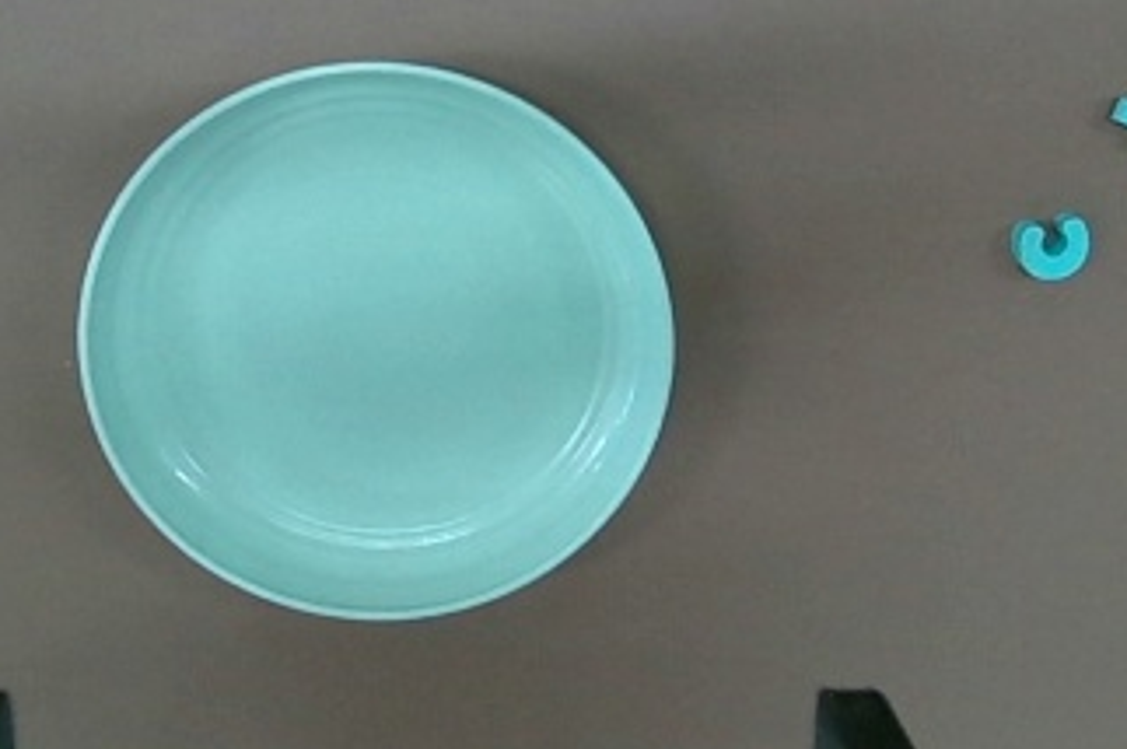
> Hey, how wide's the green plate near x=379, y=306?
approx. 198 millimeters
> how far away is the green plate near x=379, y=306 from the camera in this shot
approx. 472 millimeters
